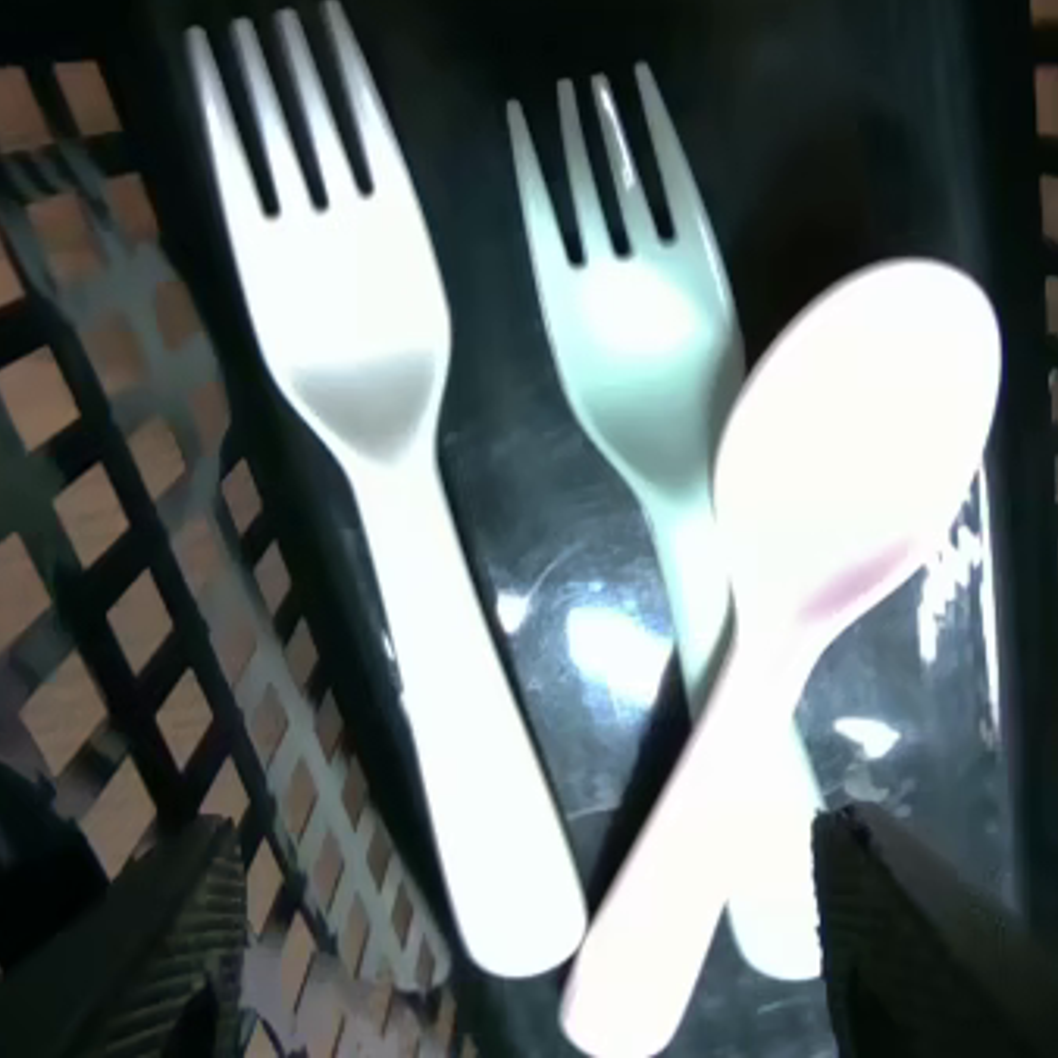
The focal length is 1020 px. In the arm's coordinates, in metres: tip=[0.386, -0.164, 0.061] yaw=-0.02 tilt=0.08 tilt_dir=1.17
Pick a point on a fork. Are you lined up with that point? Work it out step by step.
Fork: at (339, 270)
Spot straight below the gripper: (549, 554)
Offset right in the image ≈ -0.029 m
Offset up in the image ≈ 0.043 m
Image right, in the arm's axes = (cos(yaw), sin(yaw)) = (cos(-0.02), sin(-0.02)) = (1.000, -0.020)
Image up, in the arm's axes = (-sin(yaw), cos(yaw)) = (0.020, 1.000)
Move = offset right × image right + offset up × image up = -0.029 × (1.000, -0.020) + 0.043 × (0.020, 1.000) = (-0.028, 0.044) m
Goal = tip + move = (0.386, -0.164) + (-0.028, 0.044) = (0.358, -0.120) m
Distance to move = √((-0.028)² + 0.044²) = 0.052 m
Lined up (within 0.02 m)? 0.052 ≥ 0.02, so no
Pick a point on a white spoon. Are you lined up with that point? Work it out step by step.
White spoon: at (865, 402)
Spot straight below the gripper: (549, 554)
Offset right in the image ≈ 0.040 m
Offset up in the image ≈ 0.029 m
Image right, in the arm's axes = (cos(yaw), sin(yaw)) = (cos(-0.02), sin(-0.02)) = (1.000, -0.020)
Image up, in the arm's axes = (-sin(yaw), cos(yaw)) = (0.020, 1.000)
Move = offset right × image right + offset up × image up = 0.040 × (1.000, -0.020) + 0.029 × (0.020, 1.000) = (0.041, 0.028) m
Goal = tip + move = (0.386, -0.164) + (0.041, 0.028) = (0.427, -0.136) m
Distance to move = √(0.041² + 0.028²) = 0.050 m
Lined up (within 0.02 m)? 0.050 ≥ 0.02, so no
